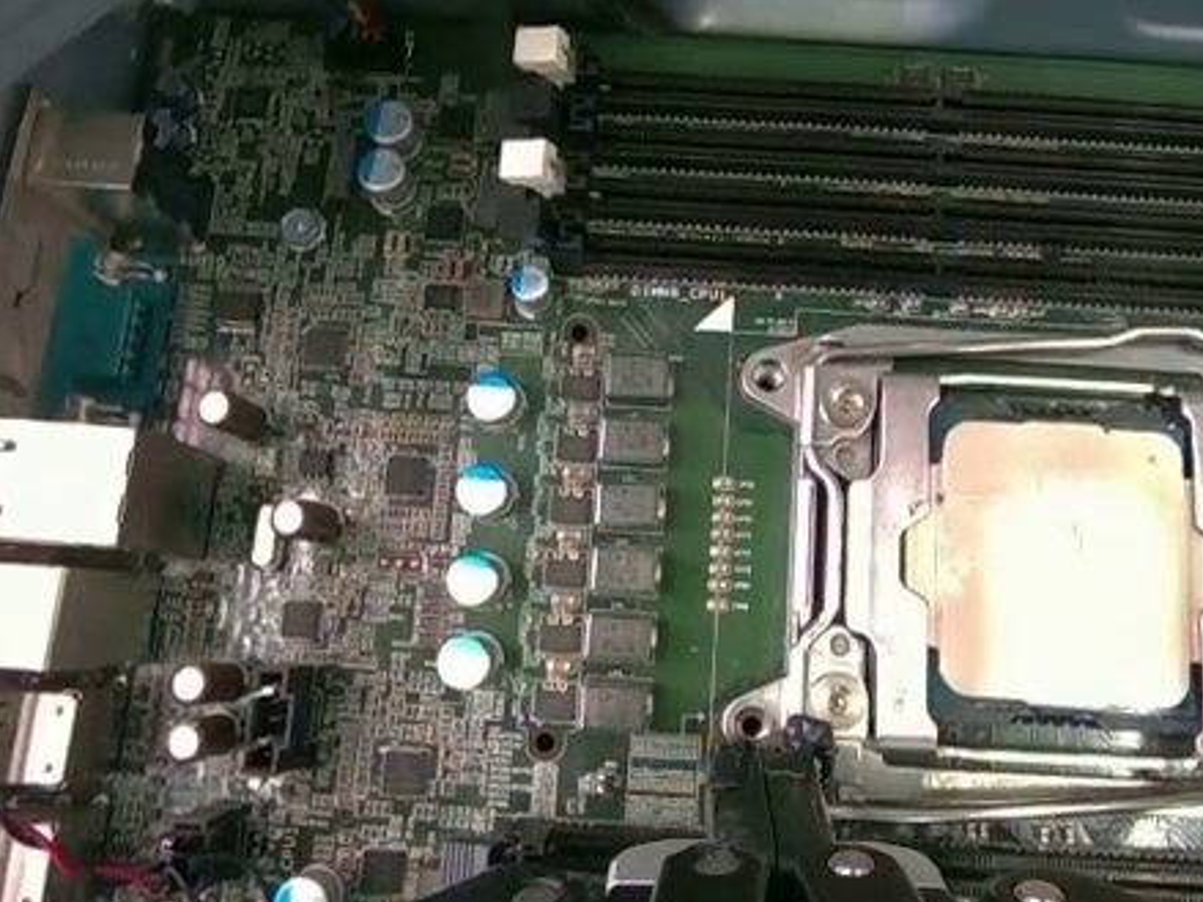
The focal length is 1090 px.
Question: Width across the cpu, please. Report lengths in inches. A rough figure will do. Write numbers in words.
Answer: two inches

